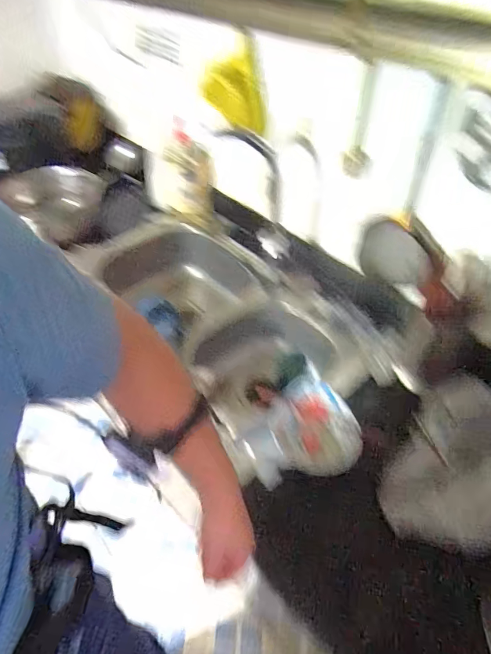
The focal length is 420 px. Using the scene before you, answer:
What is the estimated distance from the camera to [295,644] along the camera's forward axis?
43.64 inches

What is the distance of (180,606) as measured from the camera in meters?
1.207

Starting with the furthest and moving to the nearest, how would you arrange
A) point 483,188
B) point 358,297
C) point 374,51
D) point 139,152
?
point 139,152, point 358,297, point 483,188, point 374,51

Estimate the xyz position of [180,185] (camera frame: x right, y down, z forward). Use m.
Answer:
(-0.203, -0.441, 1.303)

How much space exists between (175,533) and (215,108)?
3.987 feet

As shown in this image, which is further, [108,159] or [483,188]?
[108,159]

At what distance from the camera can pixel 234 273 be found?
1181mm

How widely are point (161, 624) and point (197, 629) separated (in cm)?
10.0

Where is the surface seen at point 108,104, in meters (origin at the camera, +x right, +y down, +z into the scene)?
(-0.490, -0.797, 1.502)

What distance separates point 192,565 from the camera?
1.282m

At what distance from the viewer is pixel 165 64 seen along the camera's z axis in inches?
46.76

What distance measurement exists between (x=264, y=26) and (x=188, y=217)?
951 mm

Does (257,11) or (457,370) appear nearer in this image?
(257,11)

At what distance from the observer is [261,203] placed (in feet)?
3.603

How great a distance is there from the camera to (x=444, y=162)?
66.2cm

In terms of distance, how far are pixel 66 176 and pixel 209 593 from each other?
130.5 cm

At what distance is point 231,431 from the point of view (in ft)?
2.450

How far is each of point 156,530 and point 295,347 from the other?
2.401ft

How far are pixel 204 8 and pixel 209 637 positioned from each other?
1.389 meters

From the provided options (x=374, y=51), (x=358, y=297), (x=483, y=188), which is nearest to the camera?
(x=374, y=51)

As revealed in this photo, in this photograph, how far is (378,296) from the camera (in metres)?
0.910

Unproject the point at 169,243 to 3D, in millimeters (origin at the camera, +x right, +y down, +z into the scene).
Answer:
(-228, -250, 1251)
